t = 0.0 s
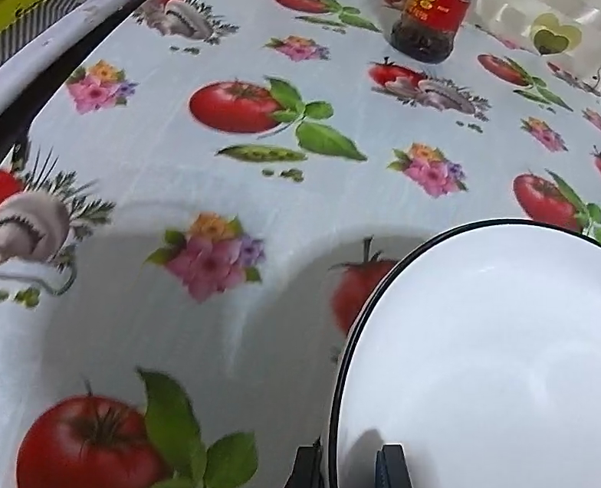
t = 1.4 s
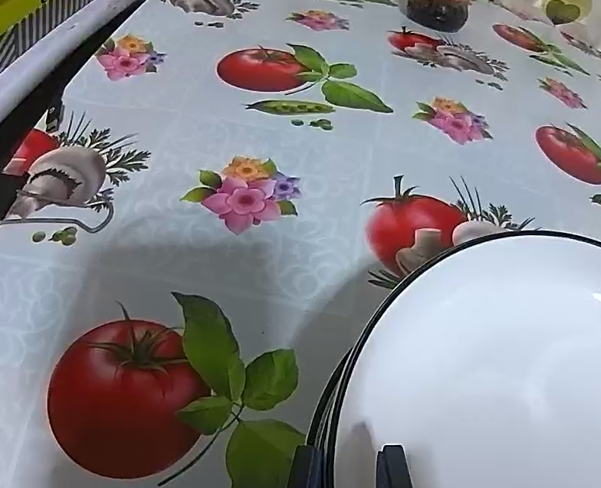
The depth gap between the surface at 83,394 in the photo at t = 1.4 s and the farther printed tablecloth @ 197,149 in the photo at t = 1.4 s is 10.0 cm.
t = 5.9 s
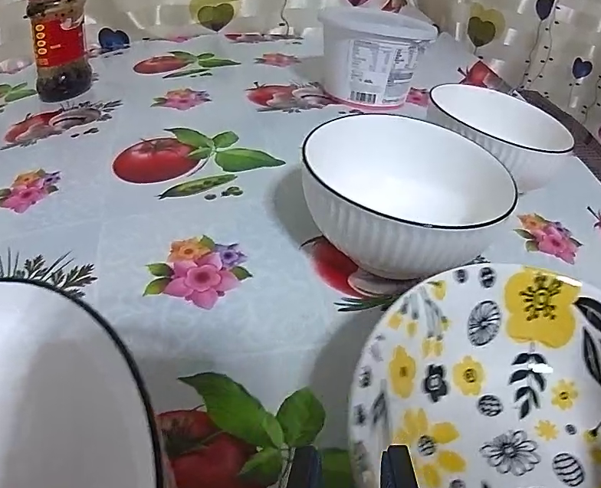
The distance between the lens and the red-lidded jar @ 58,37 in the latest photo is 41.9 cm.
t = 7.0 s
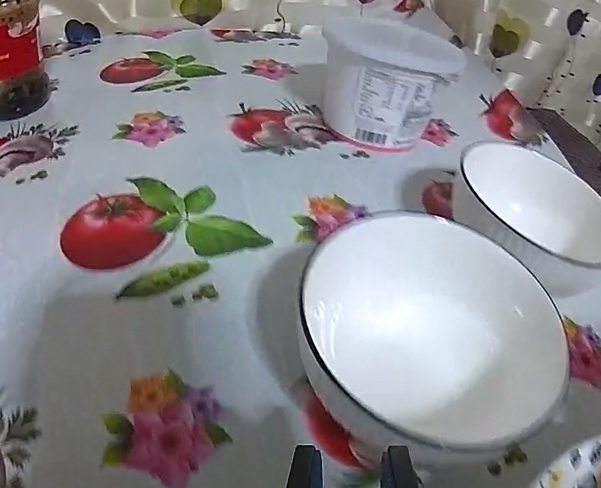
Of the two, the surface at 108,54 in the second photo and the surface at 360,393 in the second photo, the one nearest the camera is the surface at 360,393 in the second photo.
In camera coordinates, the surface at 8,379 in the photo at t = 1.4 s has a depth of 16.8 cm.
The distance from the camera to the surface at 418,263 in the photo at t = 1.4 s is 23.2 cm.
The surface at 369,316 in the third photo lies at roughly 24.6 cm from the camera.
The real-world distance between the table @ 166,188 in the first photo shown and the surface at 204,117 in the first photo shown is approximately 7.4 cm.
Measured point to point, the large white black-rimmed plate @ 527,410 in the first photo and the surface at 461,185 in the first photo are 20.6 cm apart.
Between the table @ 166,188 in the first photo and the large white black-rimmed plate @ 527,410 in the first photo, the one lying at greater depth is the table.
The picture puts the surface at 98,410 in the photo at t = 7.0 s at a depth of 19.4 cm.
